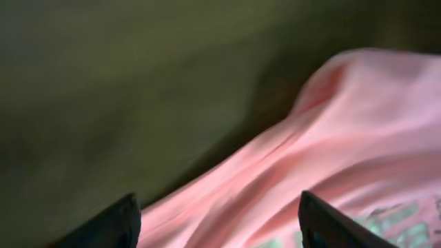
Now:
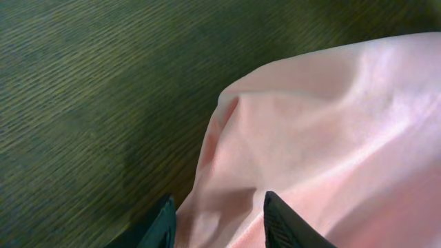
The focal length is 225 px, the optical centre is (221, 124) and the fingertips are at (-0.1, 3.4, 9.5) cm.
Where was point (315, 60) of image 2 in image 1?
[399, 59]
